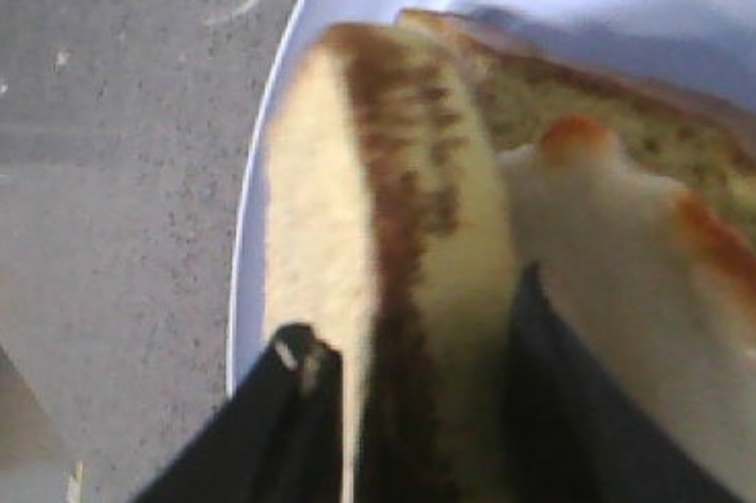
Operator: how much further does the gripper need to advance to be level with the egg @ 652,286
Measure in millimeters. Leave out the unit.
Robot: 23
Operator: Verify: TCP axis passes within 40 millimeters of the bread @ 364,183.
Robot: Yes
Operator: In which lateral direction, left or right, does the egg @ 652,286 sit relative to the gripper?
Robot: right
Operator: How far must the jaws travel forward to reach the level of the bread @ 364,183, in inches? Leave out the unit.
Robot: 0.3
